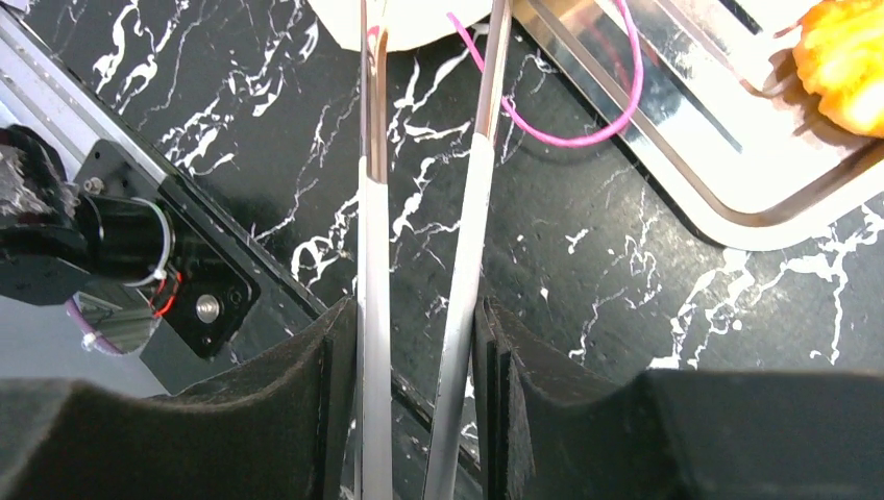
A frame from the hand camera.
If the camera swivels sideways, in which direction, right or left, does the golden croissant at (839, 51) get centred before it is lost?
Right.
Suppose the photo fades out column by column, beginning on the left. Is the golden croissant at (839, 51) gone before the middle of the picture?
No.
